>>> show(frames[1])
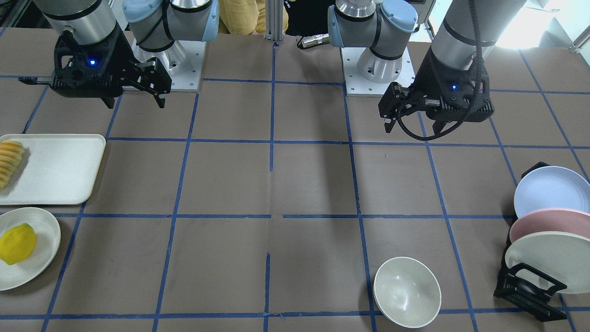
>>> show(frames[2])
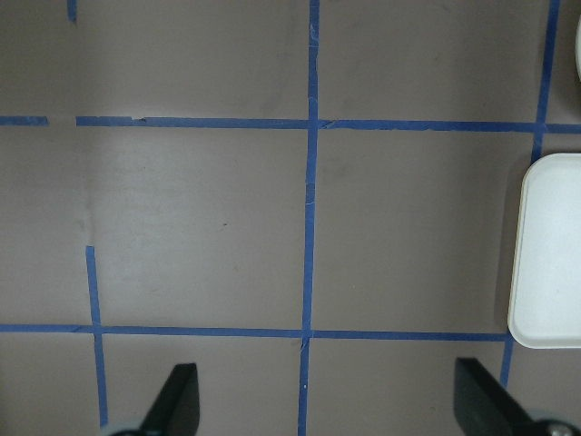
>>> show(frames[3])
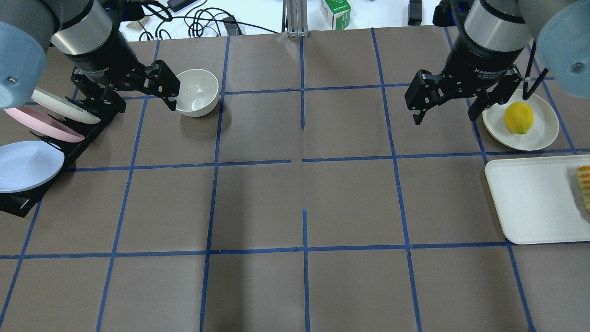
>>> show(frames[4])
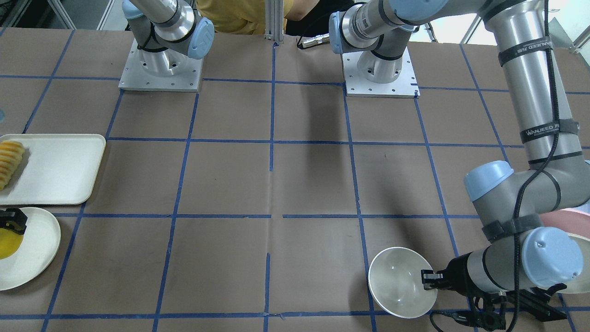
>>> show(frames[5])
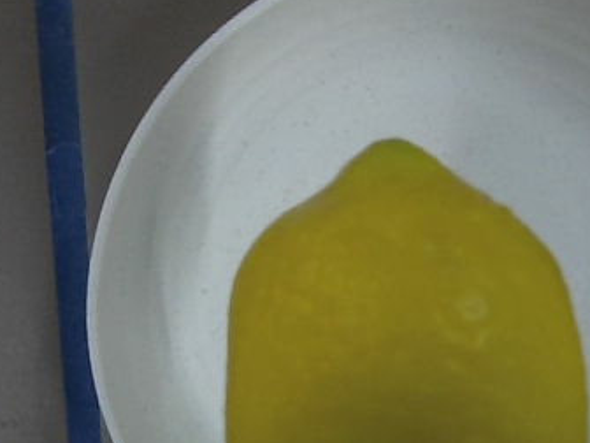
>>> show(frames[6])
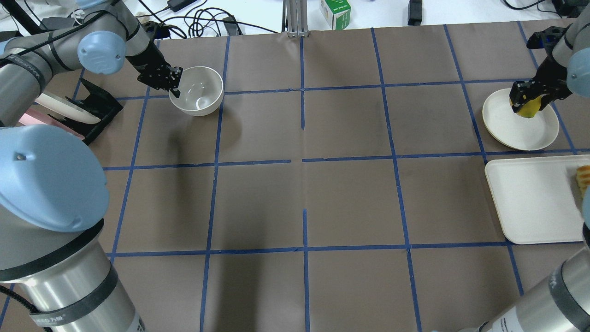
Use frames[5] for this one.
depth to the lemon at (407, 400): 4.5 inches
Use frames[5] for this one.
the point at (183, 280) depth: 9.3 inches
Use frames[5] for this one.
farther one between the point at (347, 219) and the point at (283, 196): the point at (283, 196)
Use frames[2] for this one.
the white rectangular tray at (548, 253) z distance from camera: 18.4 inches
